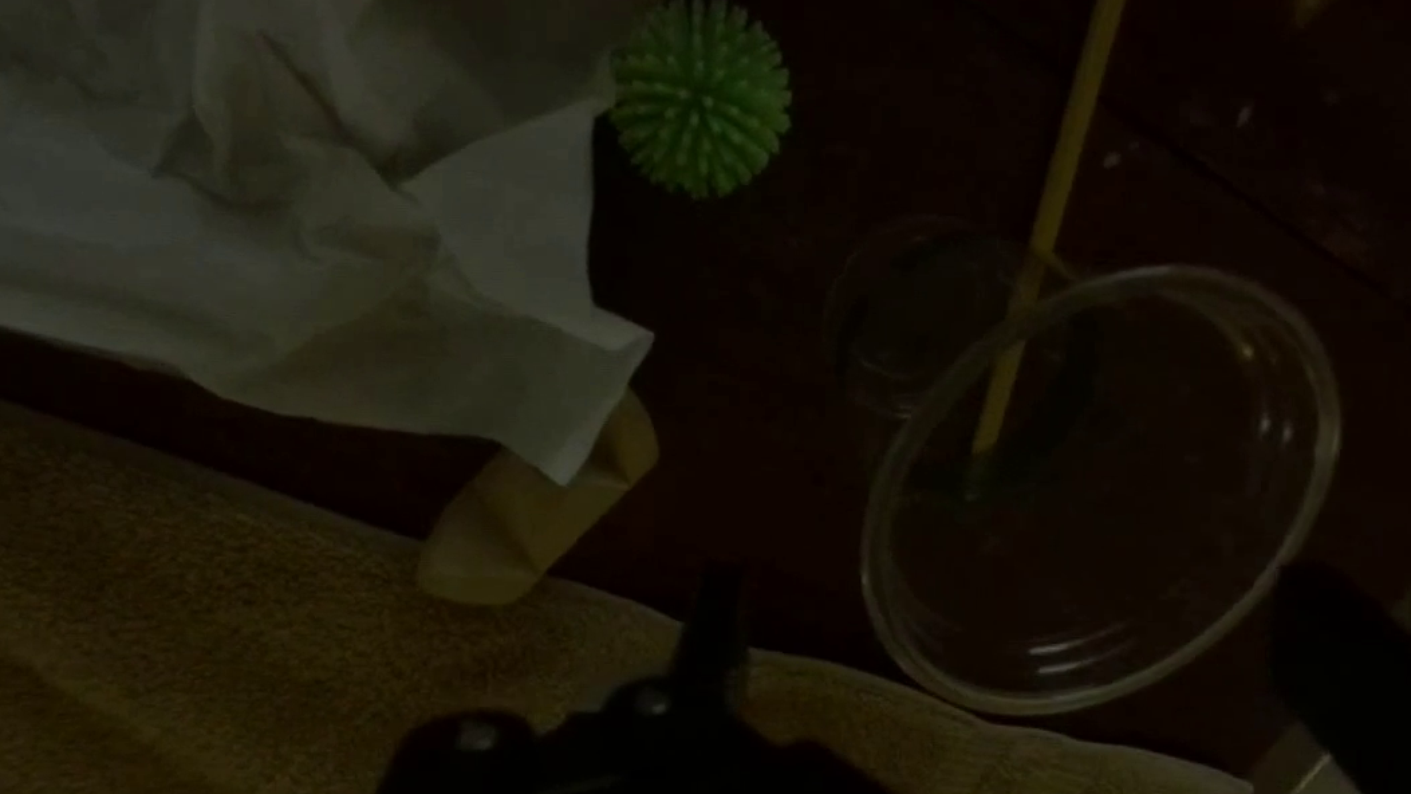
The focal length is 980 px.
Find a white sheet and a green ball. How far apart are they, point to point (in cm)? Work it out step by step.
White sheet: at (291, 232), depth ≈ 20.1 cm
Green ball: at (701, 99), depth ≈ 19.8 cm
Difference across the image ≈ 8.8 cm
Depth difference = 20.1 − 19.8 = 0.3 cm
Total distance = √(difference across the image² + depth difference²) = √(8.8² + 0.3²) = 8.8 cm
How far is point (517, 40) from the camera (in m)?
0.201
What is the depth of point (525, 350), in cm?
23.0
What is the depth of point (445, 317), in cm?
22.7
